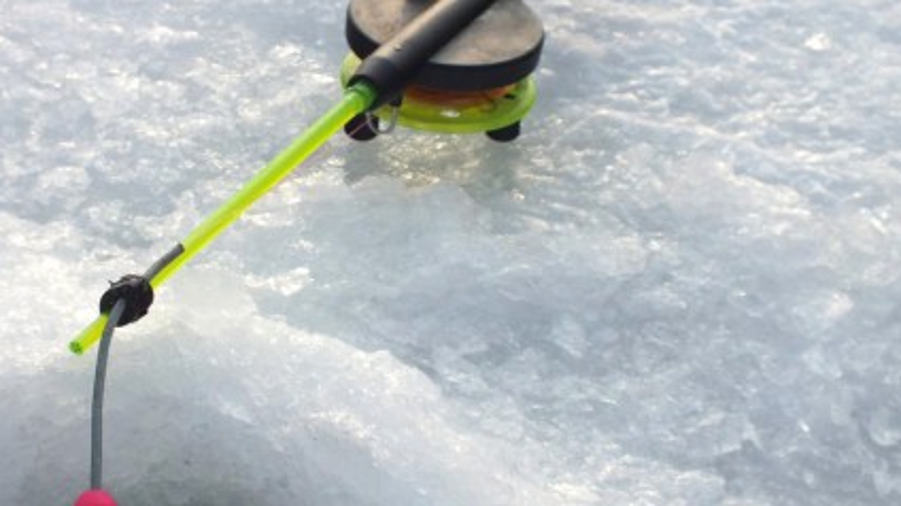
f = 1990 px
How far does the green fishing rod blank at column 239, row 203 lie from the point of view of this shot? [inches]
20.5

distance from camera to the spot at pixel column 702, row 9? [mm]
647

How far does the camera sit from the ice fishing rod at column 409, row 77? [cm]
55.7

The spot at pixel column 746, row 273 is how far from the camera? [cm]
55.7

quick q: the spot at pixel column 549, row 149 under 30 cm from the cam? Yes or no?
no

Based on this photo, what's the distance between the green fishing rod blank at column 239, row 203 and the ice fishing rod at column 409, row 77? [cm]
6.9

